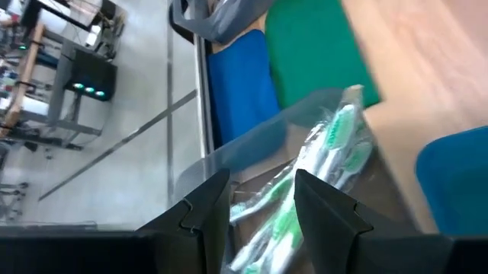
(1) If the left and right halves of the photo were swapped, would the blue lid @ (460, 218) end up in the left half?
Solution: yes
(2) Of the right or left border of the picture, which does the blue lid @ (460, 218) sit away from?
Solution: left
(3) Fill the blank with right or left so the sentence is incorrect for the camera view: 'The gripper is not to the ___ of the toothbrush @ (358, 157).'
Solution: left
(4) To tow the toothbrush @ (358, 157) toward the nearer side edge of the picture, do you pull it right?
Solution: yes
